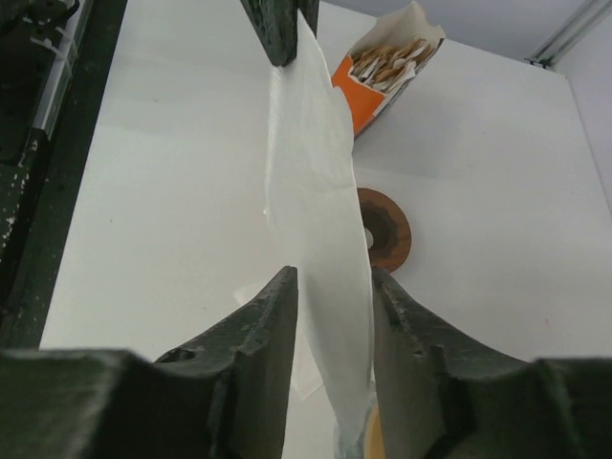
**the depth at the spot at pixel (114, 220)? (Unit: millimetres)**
The camera is 393 mm from the spot at pixel (114, 220).

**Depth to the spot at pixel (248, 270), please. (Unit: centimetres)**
Somewhere near 40.7 cm.

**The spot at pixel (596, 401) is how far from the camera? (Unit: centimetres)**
2.9 cm from the camera.

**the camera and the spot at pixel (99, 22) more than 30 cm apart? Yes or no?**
yes

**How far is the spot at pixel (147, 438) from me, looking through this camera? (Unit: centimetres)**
Maybe 3.6 cm.

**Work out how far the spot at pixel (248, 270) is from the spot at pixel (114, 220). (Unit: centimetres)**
Best guess: 13.0 cm.

